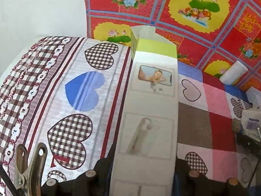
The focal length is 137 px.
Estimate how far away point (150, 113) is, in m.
0.097
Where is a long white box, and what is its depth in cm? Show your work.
Pixel: (151, 116)
Opposite edges: (118, 136), (176, 144)
Apparent size = √((176 - 118)² + (144 - 136)²) = 59 px
Real size ≈ 4.1 cm
Depth = focal length · real size / apparent size = 137 · 4.1 / 59 = 9.5 cm
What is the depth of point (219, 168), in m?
0.206
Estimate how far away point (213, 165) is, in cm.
20.6
